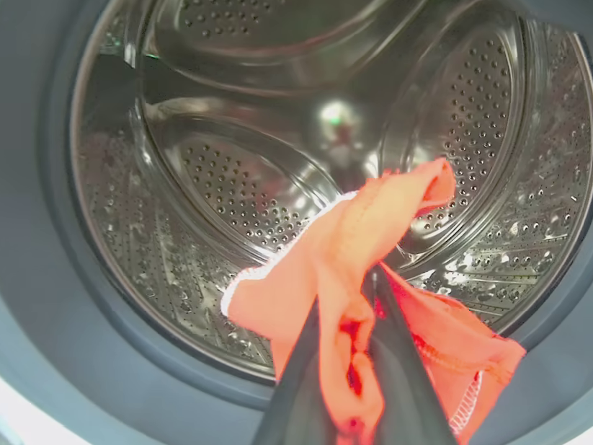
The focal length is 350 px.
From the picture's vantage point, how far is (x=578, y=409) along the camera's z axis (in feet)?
0.575

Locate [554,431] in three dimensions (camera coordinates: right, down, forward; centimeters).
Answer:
(15.4, 12.6, 18.2)

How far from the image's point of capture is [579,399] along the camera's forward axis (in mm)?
177

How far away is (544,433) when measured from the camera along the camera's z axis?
0.606ft

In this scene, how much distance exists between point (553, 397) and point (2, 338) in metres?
0.303

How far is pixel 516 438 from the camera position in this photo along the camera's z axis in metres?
0.191

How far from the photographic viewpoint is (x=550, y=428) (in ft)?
0.600

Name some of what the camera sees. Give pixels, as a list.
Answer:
- steel drum (239, 180)

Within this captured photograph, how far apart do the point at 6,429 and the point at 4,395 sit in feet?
0.108

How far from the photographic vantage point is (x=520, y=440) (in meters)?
0.190

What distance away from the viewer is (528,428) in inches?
7.43

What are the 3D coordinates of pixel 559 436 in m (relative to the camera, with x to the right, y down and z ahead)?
(0.156, 0.129, 0.180)

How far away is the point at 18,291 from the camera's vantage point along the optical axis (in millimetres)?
183
